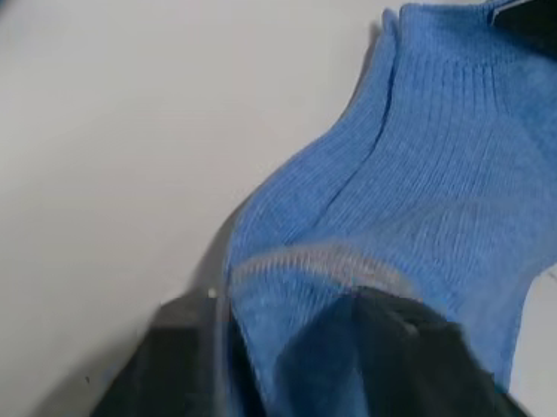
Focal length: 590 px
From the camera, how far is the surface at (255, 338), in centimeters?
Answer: 10.2
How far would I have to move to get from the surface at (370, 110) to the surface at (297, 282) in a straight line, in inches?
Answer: 3.7
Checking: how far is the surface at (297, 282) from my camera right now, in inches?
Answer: 4.3
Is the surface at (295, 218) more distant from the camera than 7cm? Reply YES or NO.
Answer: YES
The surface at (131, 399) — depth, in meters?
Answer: 0.067
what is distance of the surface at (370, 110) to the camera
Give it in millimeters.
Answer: 189
